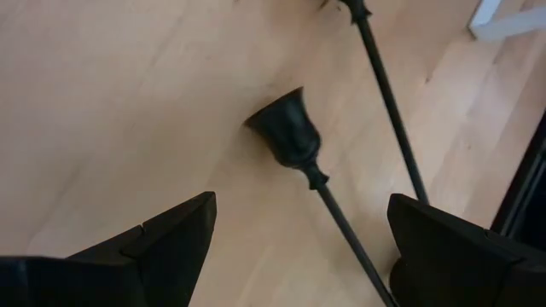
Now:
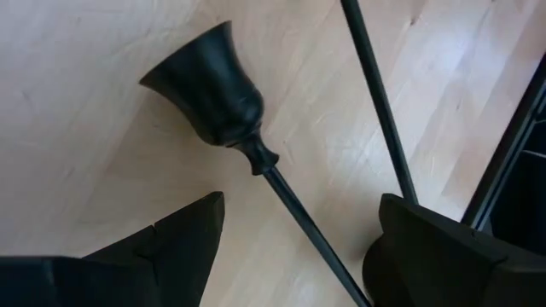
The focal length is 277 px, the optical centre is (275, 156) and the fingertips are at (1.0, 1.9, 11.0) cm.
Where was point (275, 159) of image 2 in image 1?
[325, 179]
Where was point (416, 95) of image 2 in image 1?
[433, 137]
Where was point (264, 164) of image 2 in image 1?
[318, 182]
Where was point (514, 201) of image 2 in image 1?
[532, 237]
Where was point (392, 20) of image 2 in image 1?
[411, 81]
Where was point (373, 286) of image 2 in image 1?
[398, 295]
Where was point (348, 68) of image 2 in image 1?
[377, 115]
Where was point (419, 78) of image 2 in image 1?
[434, 123]
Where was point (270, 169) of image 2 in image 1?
[322, 186]
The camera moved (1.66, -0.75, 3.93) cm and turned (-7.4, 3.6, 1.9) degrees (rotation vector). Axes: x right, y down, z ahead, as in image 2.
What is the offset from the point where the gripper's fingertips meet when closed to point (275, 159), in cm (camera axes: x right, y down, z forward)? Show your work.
In image 1: (325, 179)
Lens distortion: small
With the camera's turn undone = (325, 179) rotated by (7.4, -3.6, -1.9) degrees = (307, 142)
Shift in x = 307 - 275 = 32 px
Pixels from centre = 307 - 275 = 32 px
Depth = (focal length * move right - pixels from centre * move ahead) / shift = (277 * 1.66 - 32 * 3.93) / 32 = (459.82 - 125.76) / 32 = 334.06 / 32 = 10.4 cm
Right of the camera = (x - centre x) * depth / focal length = (275 - 275) * 10.4 / 277 = 0.0 cm
Down from the camera = (y - centre y) * depth / focal length = (159 - 156) * 10.4 / 277 = 0.1 cm
Offset = (right, down, depth) - fingertips = (0.0, 0.1, 10.4) - (1.0, 1.9, 11.0) = (-1.0, -1.8, -0.6) cm
If I closed now, would that point be between the fingertips? no
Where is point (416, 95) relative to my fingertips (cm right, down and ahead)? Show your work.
In image 1: (433, 137)
Lens distortion: small
With the camera's turn undone = (433, 137) rotated by (7.4, -3.6, -1.9) degrees = (412, 97)
Shift in x = 412 - 416 = -4 px, too small to triangulate
Estimated depth: about 16.3 cm
Right of the camera = (x - centre x) * depth / focal length = (416 - 275) * 16.3 / 277 = 8.3 cm
Down from the camera = (y - centre y) * depth / focal length = (95 - 156) * 16.3 / 277 = -3.6 cm
Offset = (right, down, depth) - fingertips = (8.3, -3.6, 16.3) - (1.0, 1.9, 11.0) = (7.3, -5.5, 5.3) cm
If I closed now, would that point be between the fingertips? no
